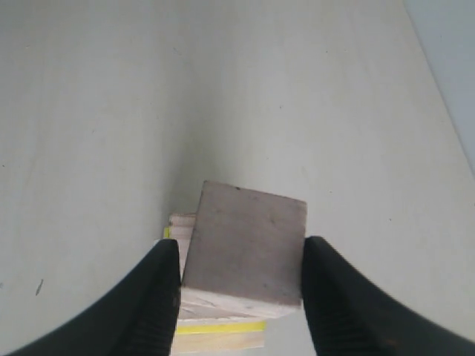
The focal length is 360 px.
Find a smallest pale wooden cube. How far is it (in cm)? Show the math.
Position in the image: (243, 266)
Opposite edges: (191, 241), (300, 261)
Span in the image = √((300 − 191)² + (261 − 241)²) = 111 px
Real span ≈ 3.5 cm
Distance from the camera = focal length × real span ÷ span in the image = 360 × 3.5 ÷ 111 = 11.4 cm
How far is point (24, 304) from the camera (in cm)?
32.4
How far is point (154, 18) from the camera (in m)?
0.496
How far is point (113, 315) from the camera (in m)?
0.073
